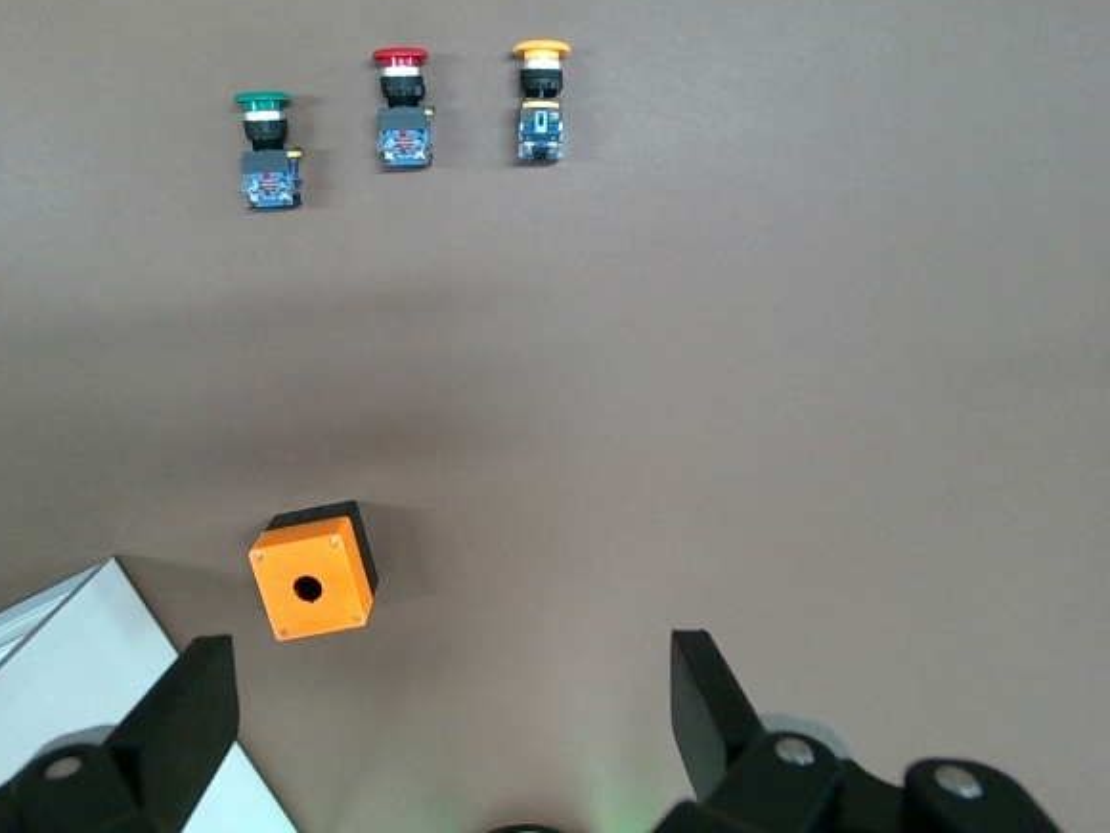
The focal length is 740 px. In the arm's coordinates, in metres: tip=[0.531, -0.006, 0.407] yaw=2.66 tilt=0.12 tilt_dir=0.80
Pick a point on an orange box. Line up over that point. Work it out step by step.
Orange box: pixel (312, 563)
Spot straight below the gripper: (500, 330)
Offset right in the picture ~ -0.139 m
Offset up in the picture ~ -0.163 m
Picture right, in the arm's axes = (cos(yaw), sin(yaw)) = (cos(2.66), sin(2.66)) = (-0.886, 0.463)
Picture up, in the arm's axes = (-sin(yaw), cos(yaw)) = (-0.463, -0.886)
Move = offset right * picture right + offset up * picture up = -0.139 * (-0.886, 0.463) + (-0.163) * (-0.463, -0.886) = (0.199, 0.080) m
Target = tip + move = (0.531, -0.006) + (0.199, 0.080) = (0.730, 0.074) m
Distance to move = sqrt(0.199**2 + 0.080**2) = 0.214 m
Already lined up (within 0.02 m)? 0.214 >= 0.02, so no
